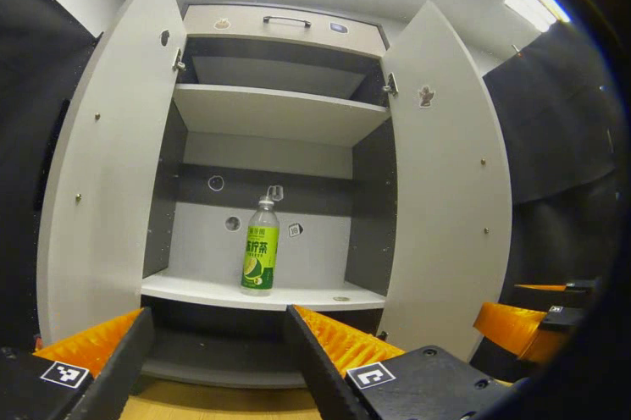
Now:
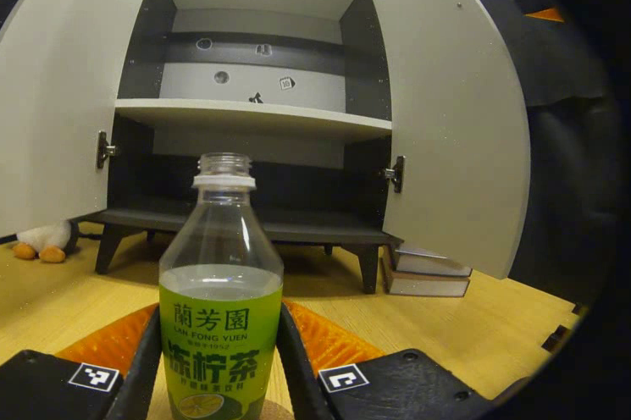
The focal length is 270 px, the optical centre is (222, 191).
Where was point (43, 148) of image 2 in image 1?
hidden
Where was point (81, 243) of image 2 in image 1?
hidden
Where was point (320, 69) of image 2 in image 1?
[328, 212]
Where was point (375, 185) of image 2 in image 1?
hidden
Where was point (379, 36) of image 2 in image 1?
[395, 203]
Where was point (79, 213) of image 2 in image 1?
hidden
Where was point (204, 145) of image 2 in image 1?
hidden
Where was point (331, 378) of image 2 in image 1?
on the gripper
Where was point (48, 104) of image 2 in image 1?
hidden
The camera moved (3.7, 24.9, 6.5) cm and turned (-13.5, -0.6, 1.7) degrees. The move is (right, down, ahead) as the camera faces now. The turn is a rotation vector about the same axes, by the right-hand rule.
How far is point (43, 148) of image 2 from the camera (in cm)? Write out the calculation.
Same point in image 1: hidden, so can't triangulate
Estimated depth: about 24.4 cm
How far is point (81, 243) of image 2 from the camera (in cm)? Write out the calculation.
Same point in image 1: hidden, so can't triangulate
Estimated depth: about 56.6 cm
